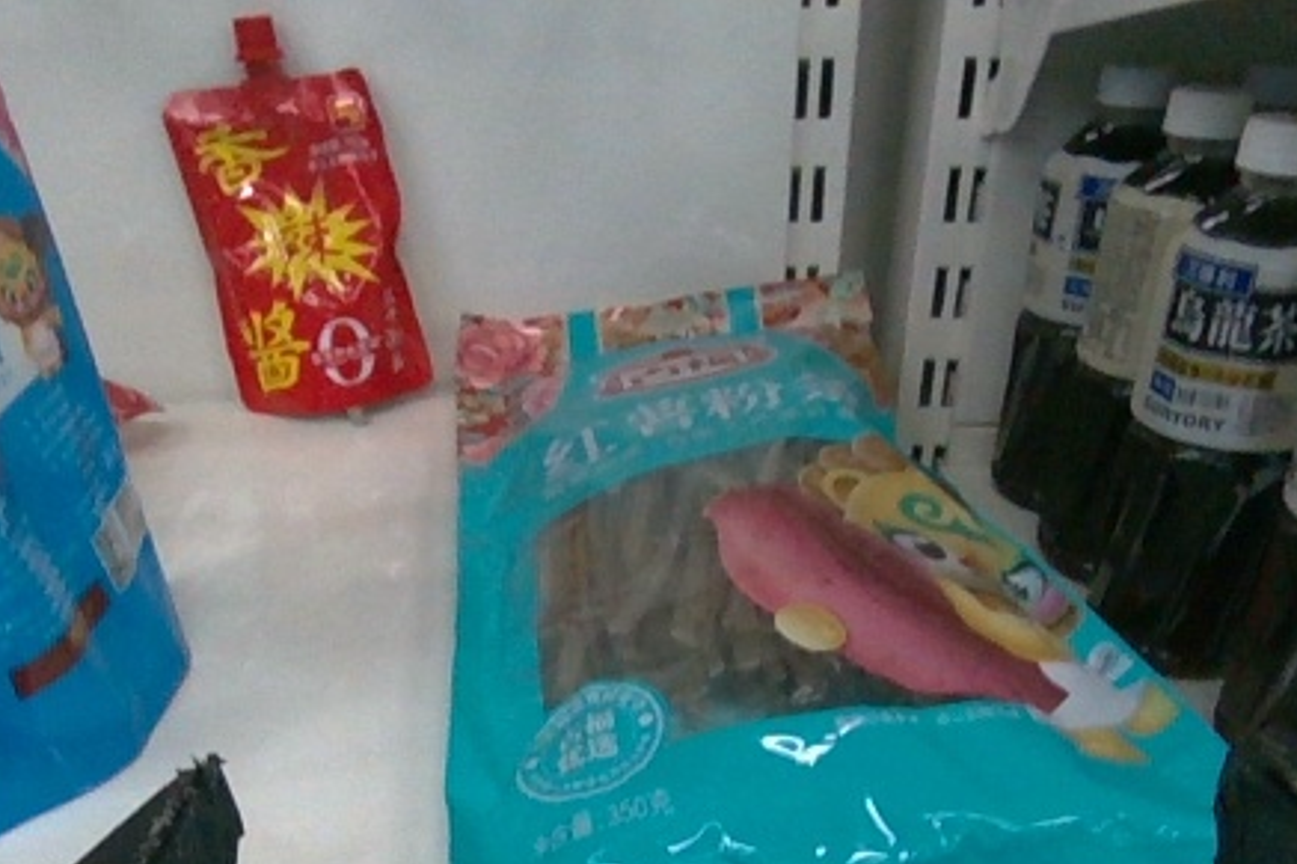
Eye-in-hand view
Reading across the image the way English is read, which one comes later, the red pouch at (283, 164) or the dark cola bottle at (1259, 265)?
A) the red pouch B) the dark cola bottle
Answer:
B
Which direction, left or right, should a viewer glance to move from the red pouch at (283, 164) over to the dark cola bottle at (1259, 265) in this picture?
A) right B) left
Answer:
A
